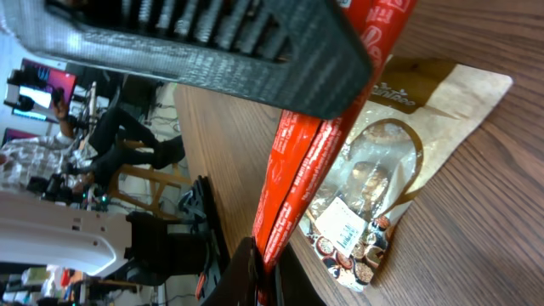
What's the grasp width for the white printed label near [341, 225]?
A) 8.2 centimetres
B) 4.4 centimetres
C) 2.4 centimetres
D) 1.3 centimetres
B) 4.4 centimetres
